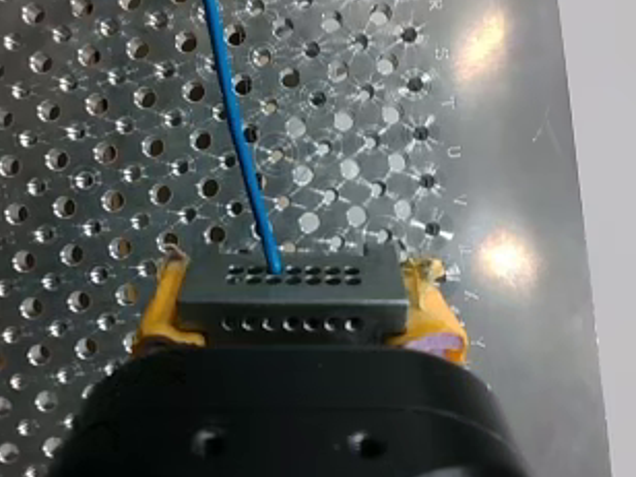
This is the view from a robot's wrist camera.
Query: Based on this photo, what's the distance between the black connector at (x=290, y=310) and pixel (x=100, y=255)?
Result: ~17.8 centimetres.
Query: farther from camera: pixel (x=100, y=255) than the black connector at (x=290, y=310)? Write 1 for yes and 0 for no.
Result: 1
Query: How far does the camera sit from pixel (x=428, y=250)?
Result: ~27.5 centimetres.
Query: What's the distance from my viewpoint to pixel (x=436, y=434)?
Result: ~7.5 centimetres.
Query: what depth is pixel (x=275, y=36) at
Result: ~26.8 centimetres.
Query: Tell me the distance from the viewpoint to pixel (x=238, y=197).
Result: ~27.1 centimetres.
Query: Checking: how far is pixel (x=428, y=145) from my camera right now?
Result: ~27.2 centimetres.
